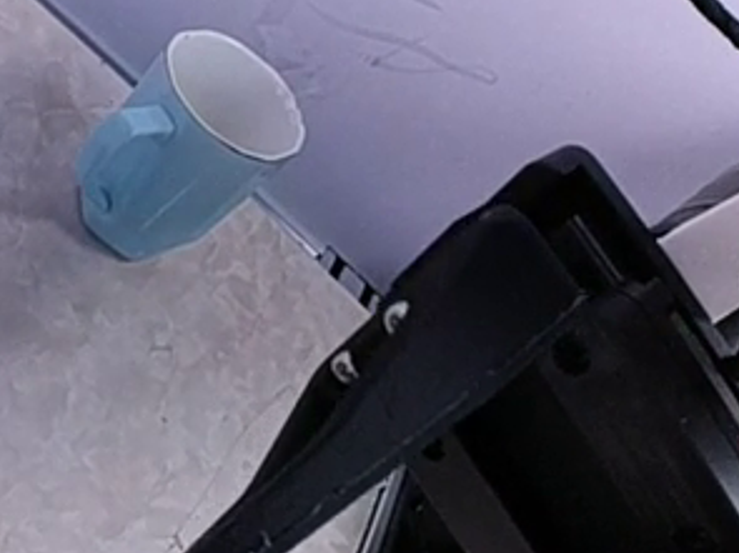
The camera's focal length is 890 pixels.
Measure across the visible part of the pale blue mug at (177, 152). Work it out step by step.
Real size: about 12.7 cm
Edges: (95, 235), (267, 64)
Apparent size = sqrt((267 - 95)^2 + (235 - 64)^2) = 243 px
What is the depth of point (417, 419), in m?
0.12
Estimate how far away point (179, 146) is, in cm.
40.1
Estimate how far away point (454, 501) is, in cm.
17.3
